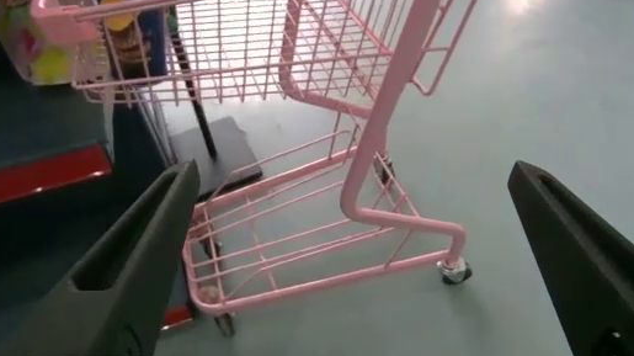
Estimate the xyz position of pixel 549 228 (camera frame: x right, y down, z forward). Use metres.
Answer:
(0.054, 0.012, 0.093)

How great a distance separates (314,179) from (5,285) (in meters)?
0.775

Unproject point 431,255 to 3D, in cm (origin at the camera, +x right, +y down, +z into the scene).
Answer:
(24.9, 16.9, 86.8)

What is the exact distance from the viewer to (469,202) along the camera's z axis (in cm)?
116.6

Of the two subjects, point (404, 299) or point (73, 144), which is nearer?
point (73, 144)

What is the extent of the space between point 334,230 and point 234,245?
0.265 meters

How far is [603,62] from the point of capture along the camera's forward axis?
1.636 m

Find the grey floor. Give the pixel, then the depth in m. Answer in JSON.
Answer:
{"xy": [569, 101], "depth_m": 1.468}

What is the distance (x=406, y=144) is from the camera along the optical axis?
131.8 cm

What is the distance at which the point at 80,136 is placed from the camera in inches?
22.82

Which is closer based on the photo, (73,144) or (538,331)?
(73,144)

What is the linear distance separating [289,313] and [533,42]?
1560 mm

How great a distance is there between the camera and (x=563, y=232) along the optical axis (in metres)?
0.088

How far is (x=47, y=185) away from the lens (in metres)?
0.568

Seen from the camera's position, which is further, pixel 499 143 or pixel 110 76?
pixel 499 143

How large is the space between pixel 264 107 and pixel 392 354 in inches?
37.10

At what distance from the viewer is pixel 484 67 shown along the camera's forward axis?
1608mm

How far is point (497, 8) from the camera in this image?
193.9 cm
